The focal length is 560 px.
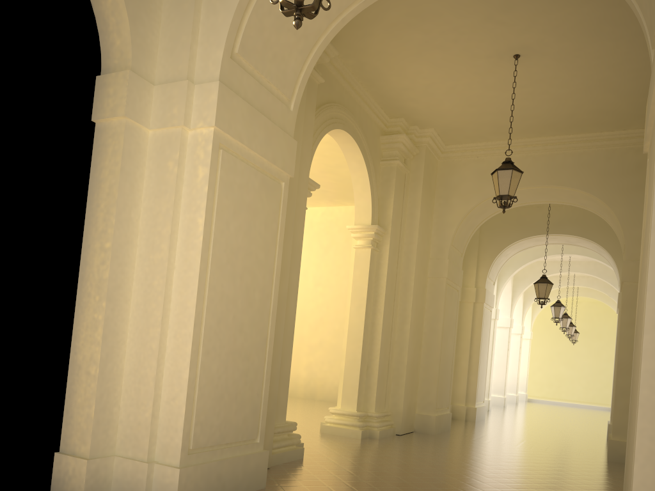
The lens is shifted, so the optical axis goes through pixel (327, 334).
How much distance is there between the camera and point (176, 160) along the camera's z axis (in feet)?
17.2

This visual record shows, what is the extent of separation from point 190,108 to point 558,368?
35.3 meters

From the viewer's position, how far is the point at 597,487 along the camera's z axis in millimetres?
8210

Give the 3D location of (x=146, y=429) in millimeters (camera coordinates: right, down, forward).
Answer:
(-1667, 872, 5168)

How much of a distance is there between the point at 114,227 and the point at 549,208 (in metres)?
14.1

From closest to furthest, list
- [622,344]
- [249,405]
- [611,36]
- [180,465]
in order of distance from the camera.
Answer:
[180,465]
[249,405]
[611,36]
[622,344]

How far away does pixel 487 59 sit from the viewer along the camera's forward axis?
29.9 ft

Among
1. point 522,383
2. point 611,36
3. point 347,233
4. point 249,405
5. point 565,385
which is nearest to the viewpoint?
point 249,405

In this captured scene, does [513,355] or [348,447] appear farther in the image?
[513,355]

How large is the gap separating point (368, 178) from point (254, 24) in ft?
19.0

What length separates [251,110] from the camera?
566 cm

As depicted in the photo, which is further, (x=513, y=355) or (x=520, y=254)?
(x=513, y=355)

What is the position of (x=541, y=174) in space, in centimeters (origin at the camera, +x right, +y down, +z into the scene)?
(460, -344, 1204)

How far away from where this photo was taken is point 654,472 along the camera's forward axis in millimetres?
3454

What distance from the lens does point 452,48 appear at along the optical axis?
8888 mm

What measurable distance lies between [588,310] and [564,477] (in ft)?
99.0

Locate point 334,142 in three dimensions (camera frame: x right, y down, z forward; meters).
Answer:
(0.16, -4.65, 13.56)

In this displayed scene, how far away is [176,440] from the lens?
513 centimetres

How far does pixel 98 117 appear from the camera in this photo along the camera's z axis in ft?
17.2

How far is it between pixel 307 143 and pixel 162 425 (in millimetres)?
4958

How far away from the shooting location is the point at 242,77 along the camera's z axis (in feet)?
18.1

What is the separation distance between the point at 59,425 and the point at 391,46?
7522 mm

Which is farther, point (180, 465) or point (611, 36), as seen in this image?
point (611, 36)
